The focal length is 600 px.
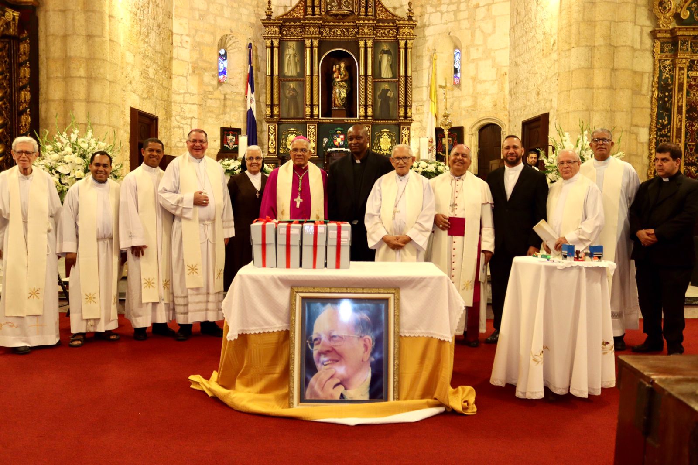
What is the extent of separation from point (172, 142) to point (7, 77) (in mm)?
4778

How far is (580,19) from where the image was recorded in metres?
9.76

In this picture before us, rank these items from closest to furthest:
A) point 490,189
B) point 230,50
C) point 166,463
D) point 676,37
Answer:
1. point 166,463
2. point 490,189
3. point 676,37
4. point 230,50

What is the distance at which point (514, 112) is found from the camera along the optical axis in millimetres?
13250

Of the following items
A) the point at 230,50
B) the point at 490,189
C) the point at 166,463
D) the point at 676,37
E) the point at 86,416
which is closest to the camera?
the point at 166,463

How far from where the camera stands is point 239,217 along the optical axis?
21.3ft

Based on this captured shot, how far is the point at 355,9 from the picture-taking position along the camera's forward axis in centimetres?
1373

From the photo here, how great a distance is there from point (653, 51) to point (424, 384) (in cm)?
831

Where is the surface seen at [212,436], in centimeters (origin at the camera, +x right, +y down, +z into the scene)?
(-78, 117, 343)

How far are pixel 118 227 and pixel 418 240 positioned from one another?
9.56 ft

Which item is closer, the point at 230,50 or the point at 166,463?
the point at 166,463

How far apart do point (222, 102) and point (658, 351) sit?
36.8 feet

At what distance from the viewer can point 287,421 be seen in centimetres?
369

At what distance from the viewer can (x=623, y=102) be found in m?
9.72

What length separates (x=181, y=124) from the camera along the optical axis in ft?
44.8

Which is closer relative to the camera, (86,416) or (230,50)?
(86,416)

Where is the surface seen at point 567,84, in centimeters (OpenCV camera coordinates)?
(366, -247, 1002)

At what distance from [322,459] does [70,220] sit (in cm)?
376

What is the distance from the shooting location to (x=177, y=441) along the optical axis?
3359 millimetres

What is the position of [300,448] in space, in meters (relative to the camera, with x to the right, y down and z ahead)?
(-0.26, 1.18, 3.28)

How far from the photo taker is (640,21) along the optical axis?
31.8 ft

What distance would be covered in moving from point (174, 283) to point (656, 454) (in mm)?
4782

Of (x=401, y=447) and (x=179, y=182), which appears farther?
(x=179, y=182)
